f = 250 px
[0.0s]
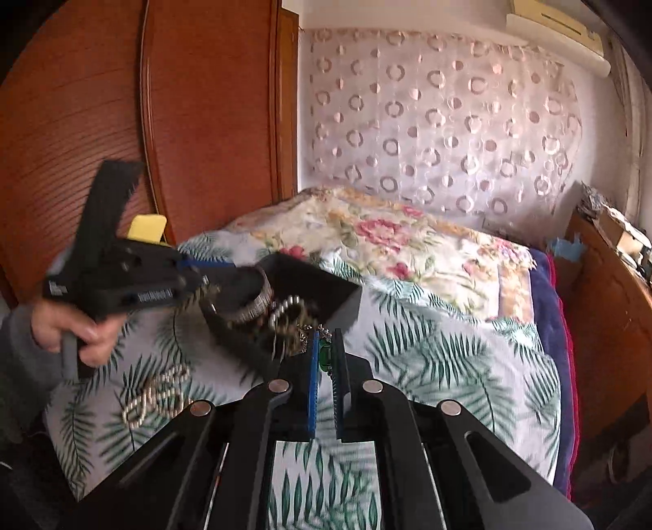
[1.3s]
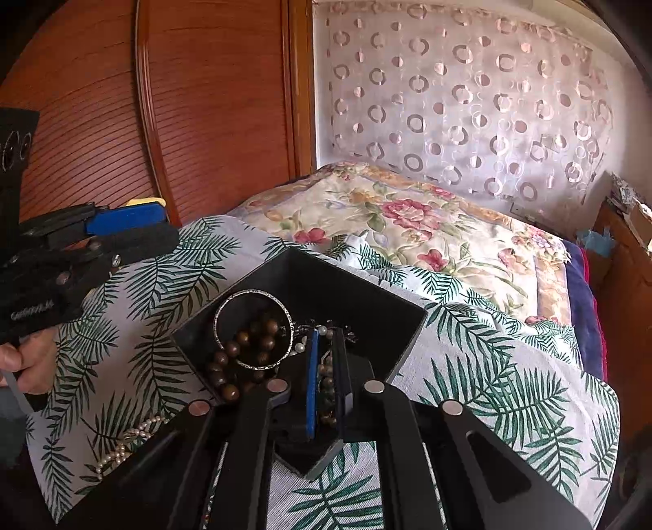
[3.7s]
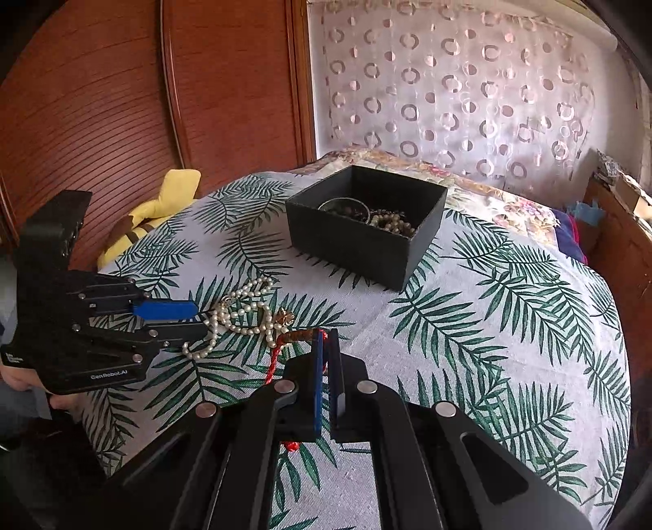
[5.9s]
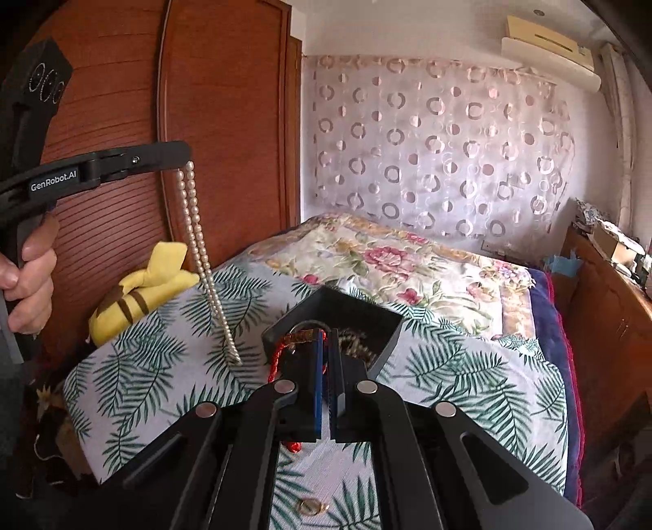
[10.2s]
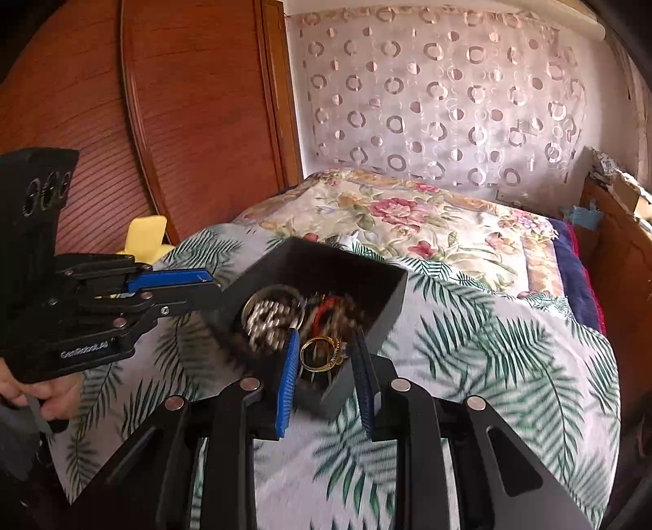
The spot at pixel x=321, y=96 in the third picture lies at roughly 186.5 cm from the camera.
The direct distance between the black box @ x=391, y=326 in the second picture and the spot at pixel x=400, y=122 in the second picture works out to 193.2 cm.
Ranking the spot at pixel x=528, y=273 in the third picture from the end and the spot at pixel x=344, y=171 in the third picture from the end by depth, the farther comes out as the spot at pixel x=344, y=171 in the third picture from the end.
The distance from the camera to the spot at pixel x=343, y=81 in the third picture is 168.3 cm.
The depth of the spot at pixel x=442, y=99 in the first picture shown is 135.5 cm.
